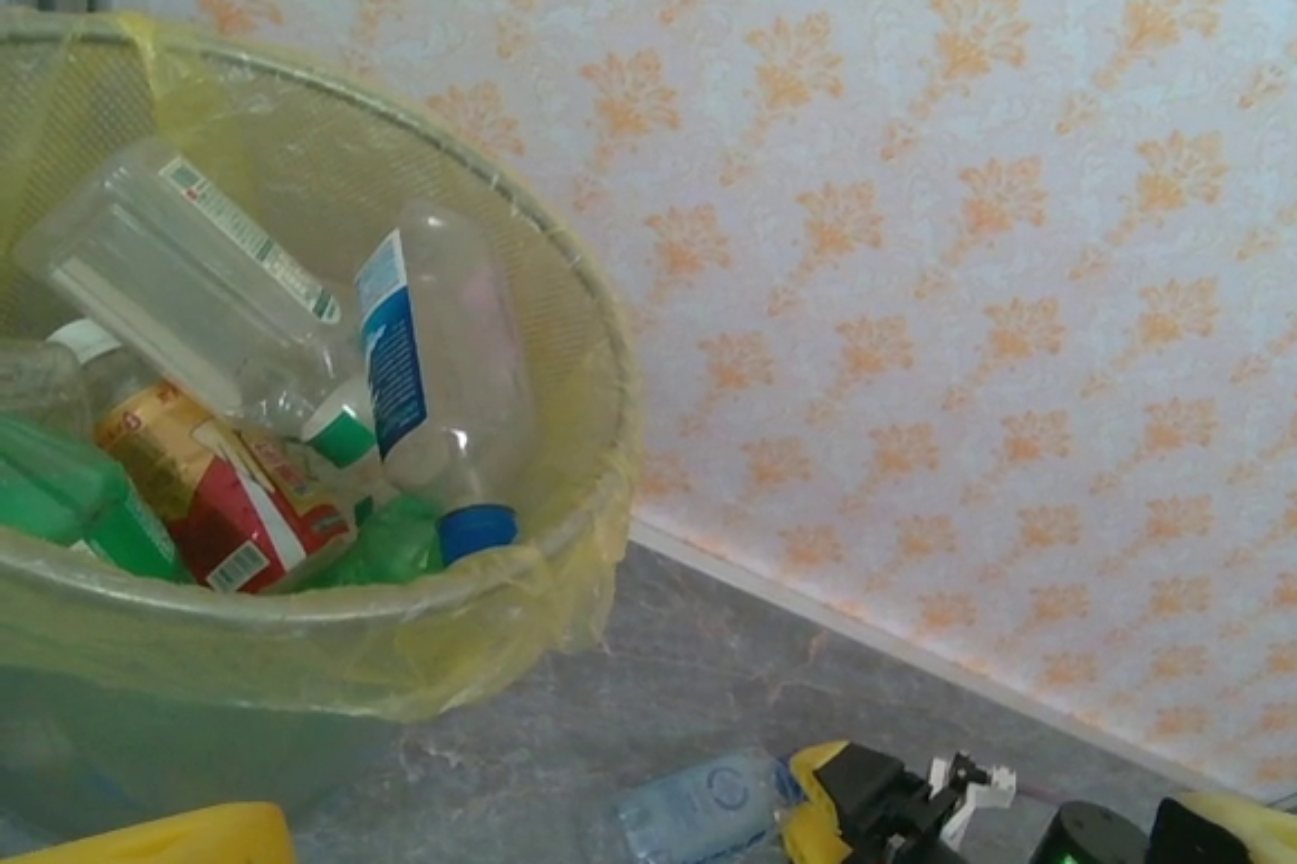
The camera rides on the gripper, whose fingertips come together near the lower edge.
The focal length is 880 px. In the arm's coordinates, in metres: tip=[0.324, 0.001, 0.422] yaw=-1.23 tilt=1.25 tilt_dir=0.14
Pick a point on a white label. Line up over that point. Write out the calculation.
White label: at (231, 219)
Spot straight below the gripper: below the picture
Error right in the picture ≈ -0.120 m
Error up in the picture ≈ 0.261 m
Picture right, in the arm's axes = (cos(yaw), sin(yaw)) = (cos(-1.23), sin(-1.23)) = (0.334, -0.942)
Picture up, in the arm's axes = (-sin(yaw), cos(yaw)) = (0.942, 0.334)
Move = error right · picture right + error up · picture up = -0.120 · (0.334, -0.942) + 0.261 · (0.942, 0.334) = (0.206, 0.200) m
Target = tip + move = (0.324, 0.001) + (0.206, 0.200) = (0.530, 0.201) m
Distance to move = √(0.206² + 0.200²) = 0.287 m
Already lined up (within 0.02 m)? 0.287 ≥ 0.02, so no
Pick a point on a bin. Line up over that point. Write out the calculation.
Bin: at (284, 704)
Spot straight below the gripper: below the picture
Error right in the picture ≈ -0.042 m
Error up in the picture ≈ 0.097 m
Picture right, in the arm's axes = (cos(yaw), sin(yaw)) = (cos(-1.23), sin(-1.23)) = (0.334, -0.942)
Picture up, in the arm's axes = (-sin(yaw), cos(yaw)) = (0.942, 0.334)
Move = error right · picture right + error up · picture up = -0.042 · (0.334, -0.942) + 0.097 · (0.942, 0.334) = (0.077, 0.072) m
Target = tip + move = (0.324, 0.001) + (0.077, 0.072) = (0.401, 0.073) m
Distance to move = √(0.077² + 0.072²) = 0.105 m
Already lined up (within 0.02 m)? 0.105 ≥ 0.02, so no
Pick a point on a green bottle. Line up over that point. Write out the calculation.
Green bottle: at (68, 494)
Spot straight below the gripper: below the picture
Error right in the picture ≈ -0.120 m
Error up in the picture ≈ 0.141 m
Picture right, in the arm's axes = (cos(yaw), sin(yaw)) = (cos(-1.23), sin(-1.23)) = (0.334, -0.942)
Picture up, in the arm's axes = (-sin(yaw), cos(yaw)) = (0.942, 0.334)
Move = error right · picture right + error up · picture up = -0.120 · (0.334, -0.942) + 0.141 · (0.942, 0.334) = (0.093, 0.160) m
Target = tip + move = (0.324, 0.001) + (0.093, 0.160) = (0.417, 0.161) m
Distance to move = √(0.093² + 0.160²) = 0.185 m
Already lined up (within 0.02 m)? 0.185 ≥ 0.02, so no
